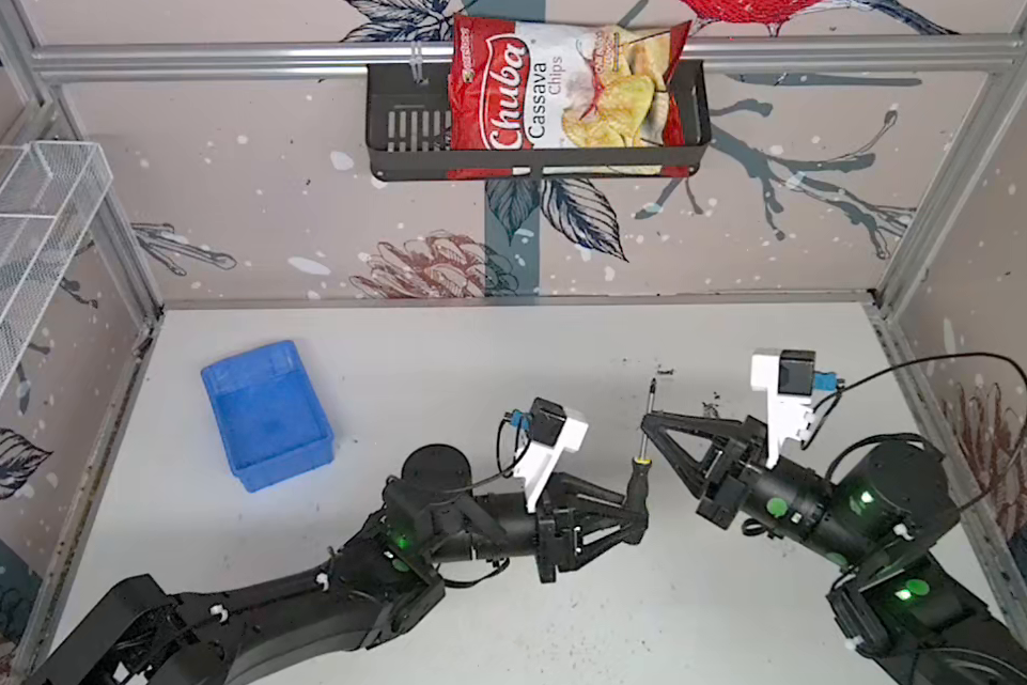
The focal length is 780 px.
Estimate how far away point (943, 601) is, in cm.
56.8
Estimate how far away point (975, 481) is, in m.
1.07
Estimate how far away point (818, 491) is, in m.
0.62
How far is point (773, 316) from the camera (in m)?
1.25
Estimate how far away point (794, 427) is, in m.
0.62
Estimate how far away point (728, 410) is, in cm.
109.6
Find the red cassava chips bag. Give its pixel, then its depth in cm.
(513, 83), 88.7 cm
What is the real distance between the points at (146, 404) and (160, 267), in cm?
23.1
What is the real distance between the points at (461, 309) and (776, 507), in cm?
74.2
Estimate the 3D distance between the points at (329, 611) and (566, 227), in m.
0.78
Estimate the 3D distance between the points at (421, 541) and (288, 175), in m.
0.66
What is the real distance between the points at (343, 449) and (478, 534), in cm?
44.0
